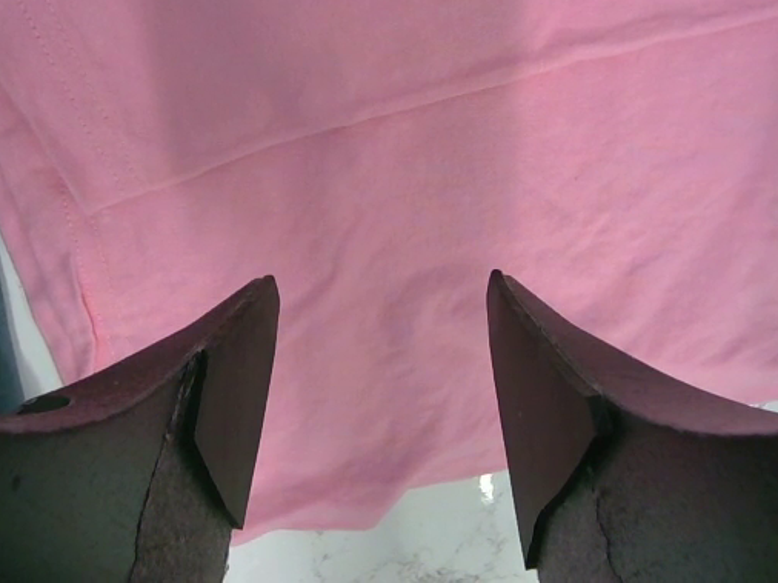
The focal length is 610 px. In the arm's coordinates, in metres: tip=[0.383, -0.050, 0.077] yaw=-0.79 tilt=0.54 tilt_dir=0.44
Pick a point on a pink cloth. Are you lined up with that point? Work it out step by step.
Pink cloth: at (374, 76)
Where the gripper would land: (343, 201)
Offset right in the picture: about 0.011 m
Offset up in the picture: about 0.042 m
Picture right, in the arm's axes = (cos(yaw), sin(yaw)) = (cos(-0.79), sin(-0.79)) = (0.704, -0.710)
Picture up, in the arm's axes = (-sin(yaw), cos(yaw)) = (0.710, 0.704)
Move = offset right * picture right + offset up * picture up = 0.011 * (0.704, -0.710) + 0.042 * (0.710, 0.704) = (0.038, 0.022) m
Goal = tip + move = (0.383, -0.050) + (0.038, 0.022) = (0.421, -0.028) m
Distance to move = sqrt(0.038^2 + 0.022^2) = 0.044 m
Lined up (within 0.02 m)? 0.044 >= 0.02, so no
